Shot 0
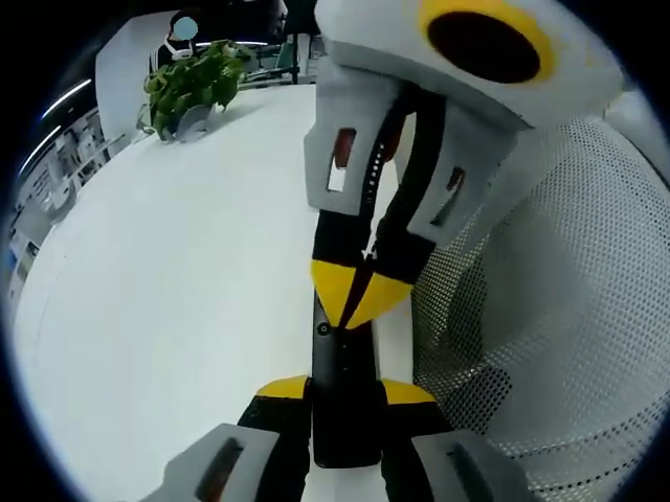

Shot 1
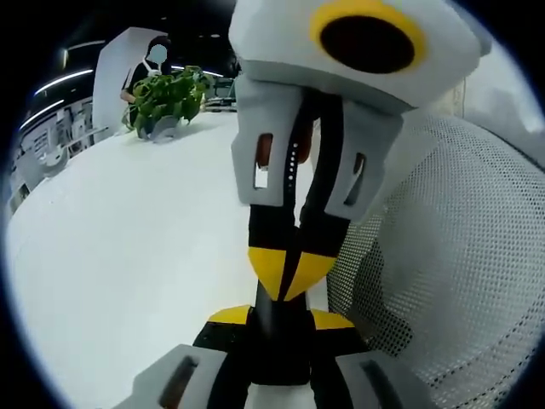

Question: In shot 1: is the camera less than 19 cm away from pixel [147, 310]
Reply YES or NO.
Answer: YES.

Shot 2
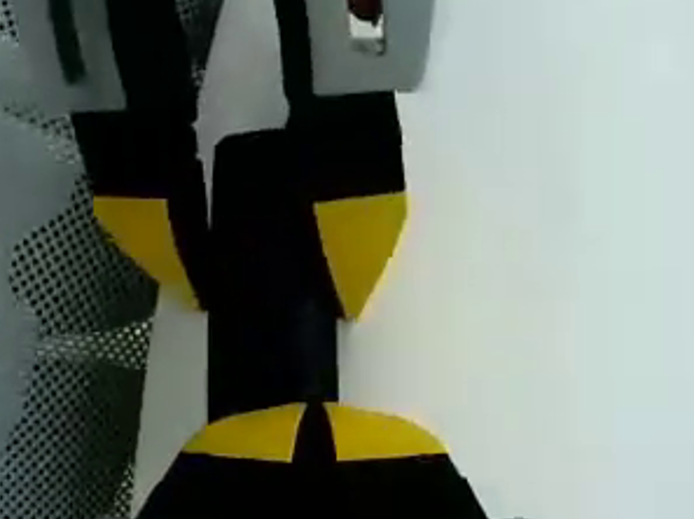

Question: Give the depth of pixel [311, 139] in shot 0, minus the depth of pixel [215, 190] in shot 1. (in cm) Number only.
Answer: -19.0

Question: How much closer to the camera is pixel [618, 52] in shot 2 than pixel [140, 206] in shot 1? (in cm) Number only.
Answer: 5.8

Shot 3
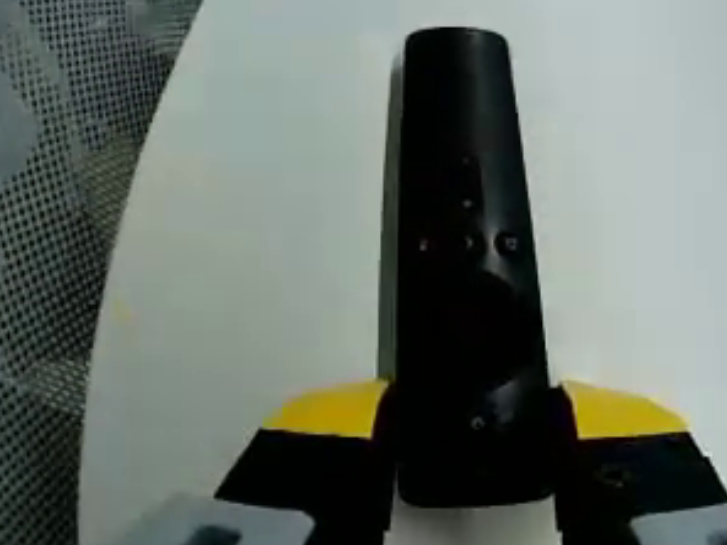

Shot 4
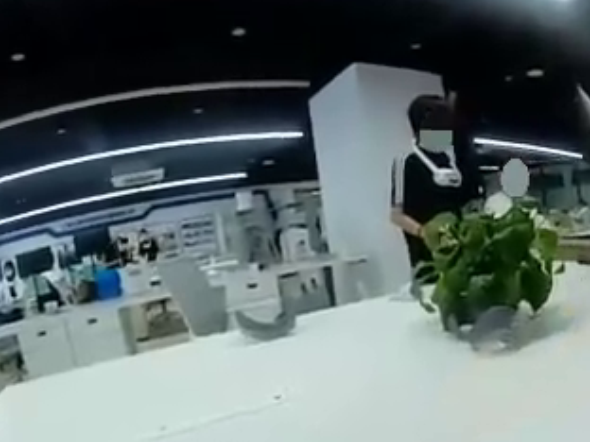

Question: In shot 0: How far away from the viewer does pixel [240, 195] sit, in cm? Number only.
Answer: 23.4

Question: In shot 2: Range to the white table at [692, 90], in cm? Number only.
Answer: 13.2

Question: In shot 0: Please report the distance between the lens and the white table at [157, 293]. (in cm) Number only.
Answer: 14.6

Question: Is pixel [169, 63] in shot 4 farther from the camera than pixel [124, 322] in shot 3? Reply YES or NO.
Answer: YES.

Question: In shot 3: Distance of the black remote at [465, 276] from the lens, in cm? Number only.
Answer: 12.8

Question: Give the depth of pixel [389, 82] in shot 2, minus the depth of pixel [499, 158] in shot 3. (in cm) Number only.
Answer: -5.4

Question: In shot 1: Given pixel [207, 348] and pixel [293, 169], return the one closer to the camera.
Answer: pixel [207, 348]

